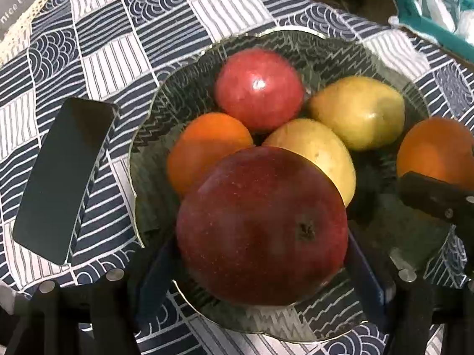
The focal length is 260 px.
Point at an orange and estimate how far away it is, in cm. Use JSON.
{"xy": [203, 151], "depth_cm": 15.6}
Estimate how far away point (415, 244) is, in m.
0.16
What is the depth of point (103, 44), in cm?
24.2
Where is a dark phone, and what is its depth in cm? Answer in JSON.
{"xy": [64, 182], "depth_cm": 17.9}
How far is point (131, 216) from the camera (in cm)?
18.8
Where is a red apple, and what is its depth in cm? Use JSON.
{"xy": [260, 88], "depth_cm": 17.0}
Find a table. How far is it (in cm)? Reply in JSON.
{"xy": [220, 6], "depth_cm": 26.0}
